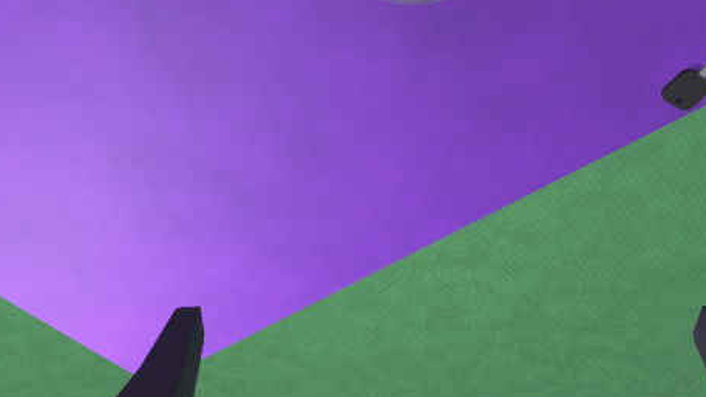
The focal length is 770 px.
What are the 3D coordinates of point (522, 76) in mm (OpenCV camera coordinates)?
(94, -68, 427)

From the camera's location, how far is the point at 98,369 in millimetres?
2091

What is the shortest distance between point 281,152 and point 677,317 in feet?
5.514

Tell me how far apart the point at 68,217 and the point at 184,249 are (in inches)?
3.08

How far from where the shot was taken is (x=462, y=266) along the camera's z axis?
1.774 m

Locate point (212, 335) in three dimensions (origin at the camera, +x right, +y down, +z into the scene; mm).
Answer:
(-109, 107, 597)

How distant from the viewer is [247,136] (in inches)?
18.11

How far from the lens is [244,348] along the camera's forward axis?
201.0 centimetres

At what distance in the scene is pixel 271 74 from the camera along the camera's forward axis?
16.90 inches

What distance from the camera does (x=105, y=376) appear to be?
6.925 ft

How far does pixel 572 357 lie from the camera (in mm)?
2012

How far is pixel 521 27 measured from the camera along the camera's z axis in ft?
1.331
